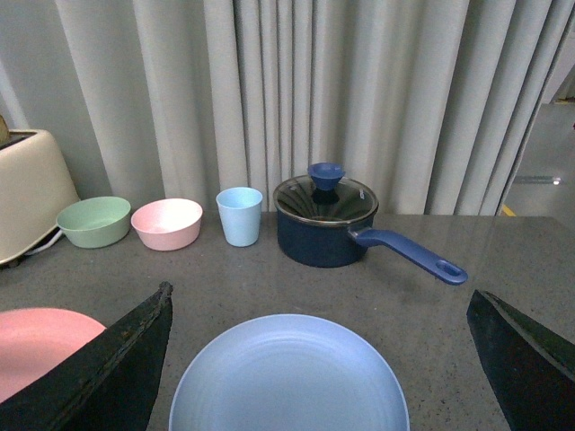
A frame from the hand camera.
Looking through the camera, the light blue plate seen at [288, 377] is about 385 mm away.
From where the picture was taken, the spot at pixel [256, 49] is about 549 mm away.
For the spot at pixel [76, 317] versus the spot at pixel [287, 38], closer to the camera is the spot at pixel [76, 317].
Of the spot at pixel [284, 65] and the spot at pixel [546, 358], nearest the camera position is the spot at pixel [546, 358].
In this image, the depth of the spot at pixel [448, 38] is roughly 528 mm.
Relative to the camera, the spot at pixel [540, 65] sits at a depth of 546 mm.
